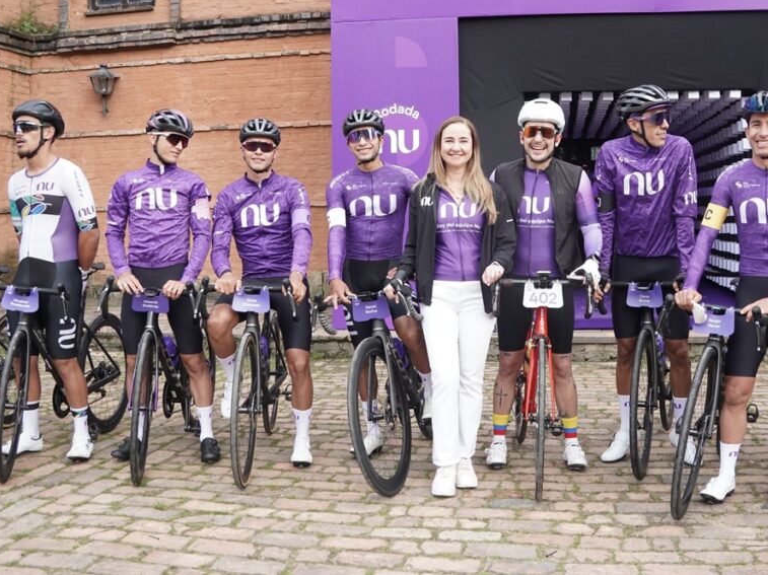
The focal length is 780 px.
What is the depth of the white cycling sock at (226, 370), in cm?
385.0
